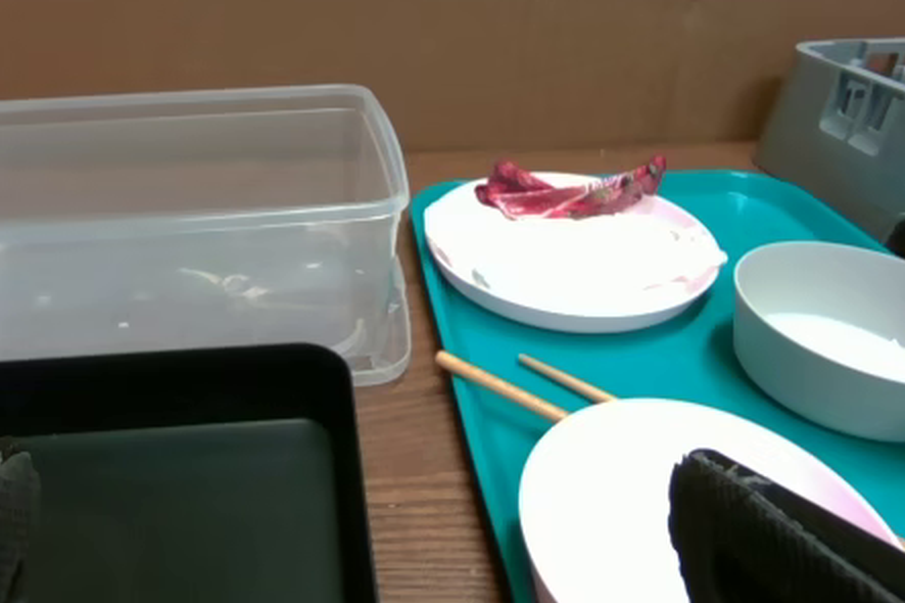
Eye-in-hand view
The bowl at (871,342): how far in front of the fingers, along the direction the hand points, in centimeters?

22.6 cm.

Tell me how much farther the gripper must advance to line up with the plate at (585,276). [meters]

0.293 m.

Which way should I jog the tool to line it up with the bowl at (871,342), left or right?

Right.

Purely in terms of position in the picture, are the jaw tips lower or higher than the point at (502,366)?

Lower.

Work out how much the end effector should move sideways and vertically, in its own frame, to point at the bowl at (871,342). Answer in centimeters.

27.9 cm right; 13.4 cm down.

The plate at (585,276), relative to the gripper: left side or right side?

Right.

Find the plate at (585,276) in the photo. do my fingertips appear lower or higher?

Lower.

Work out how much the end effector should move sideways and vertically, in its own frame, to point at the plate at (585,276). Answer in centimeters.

14.3 cm right; 13.0 cm down.

